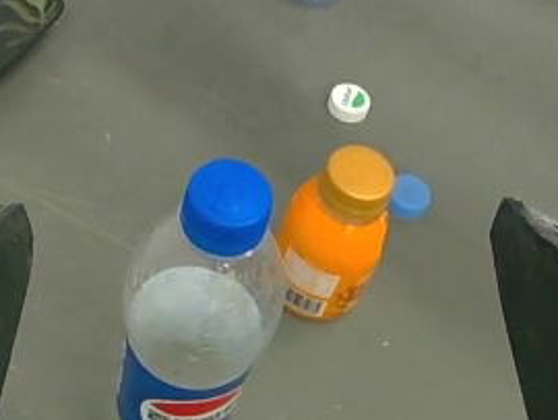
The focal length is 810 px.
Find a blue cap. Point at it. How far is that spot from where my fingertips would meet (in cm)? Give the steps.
Where the fingertips would meet: at (257, 223), depth ≈ 14.9 cm
Blue cap: at (230, 199), depth ≈ 26.9 cm
Ahead = object depth − fingertip depth = 26.9 − 14.9 = 12.0 cm
Right of the fingertips ≈ -0.8 cm
Down from the fingertips ≈ 0.8 cm
Total distance = √(ahead² + right² + down²) = √(12.0² + (-0.8)² + 0.8²) = 12.1 cm
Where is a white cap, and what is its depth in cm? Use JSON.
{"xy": [350, 102], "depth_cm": 63.6}
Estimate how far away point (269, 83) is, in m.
0.65
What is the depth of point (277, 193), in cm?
57.5
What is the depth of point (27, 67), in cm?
61.2
